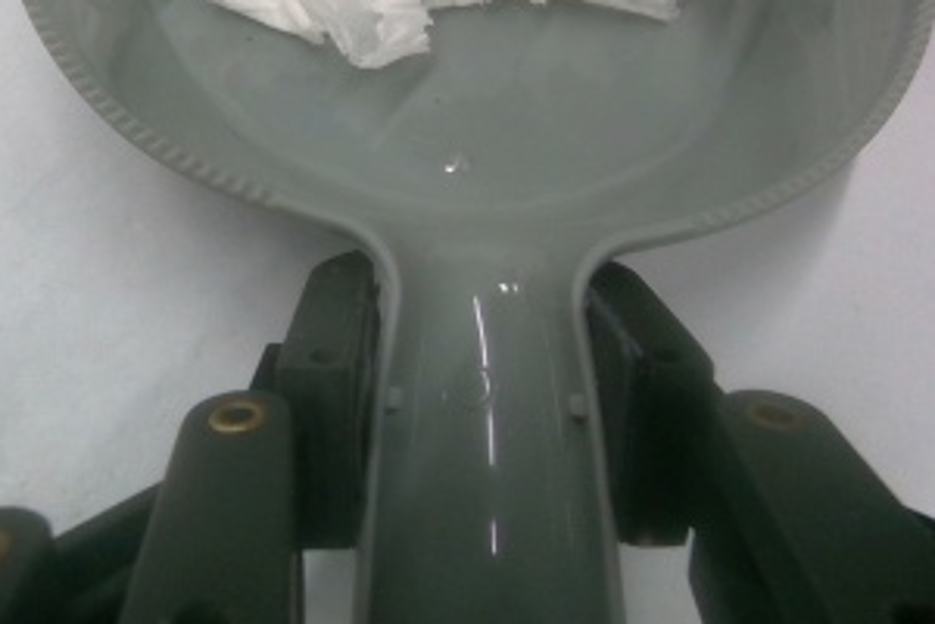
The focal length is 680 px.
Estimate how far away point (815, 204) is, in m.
0.147
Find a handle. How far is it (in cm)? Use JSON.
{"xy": [487, 538], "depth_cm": 7.2}
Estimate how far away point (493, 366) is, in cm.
8.4
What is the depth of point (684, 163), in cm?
13.3
